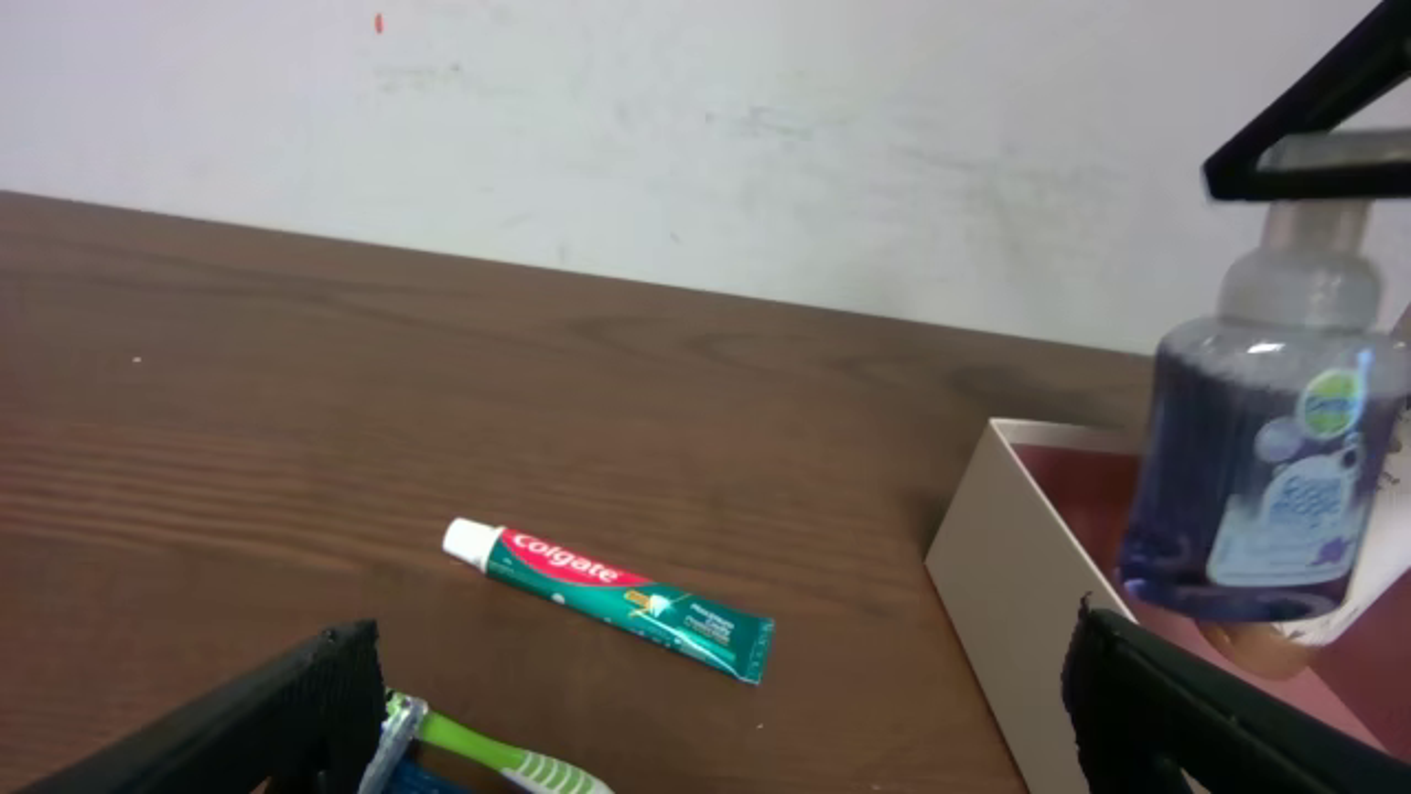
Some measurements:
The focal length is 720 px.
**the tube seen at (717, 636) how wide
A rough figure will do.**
~2 centimetres

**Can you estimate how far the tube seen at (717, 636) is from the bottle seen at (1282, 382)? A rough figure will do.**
~22 centimetres

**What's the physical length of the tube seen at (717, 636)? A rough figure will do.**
~15 centimetres

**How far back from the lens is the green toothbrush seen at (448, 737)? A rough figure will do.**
~24 centimetres

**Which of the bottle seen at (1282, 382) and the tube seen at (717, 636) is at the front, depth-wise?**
the bottle

